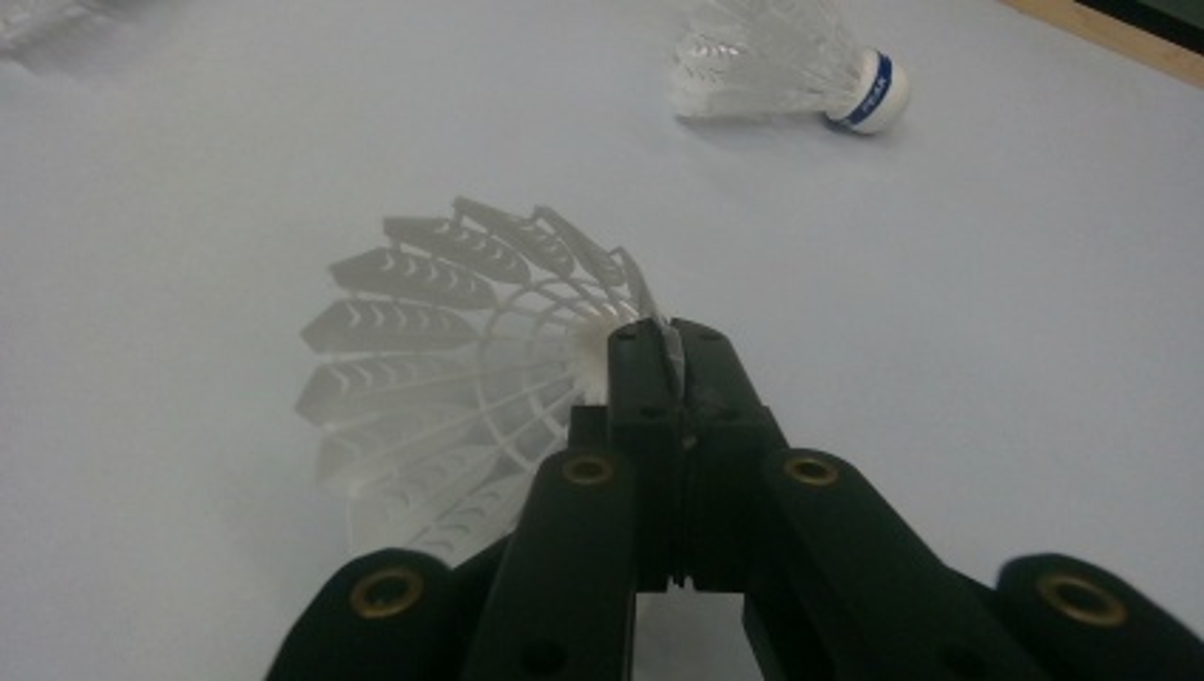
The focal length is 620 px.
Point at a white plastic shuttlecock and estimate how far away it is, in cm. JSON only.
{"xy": [770, 55], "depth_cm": 19.4}
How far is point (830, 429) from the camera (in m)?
0.17
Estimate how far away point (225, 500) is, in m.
0.13
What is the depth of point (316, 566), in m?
0.13
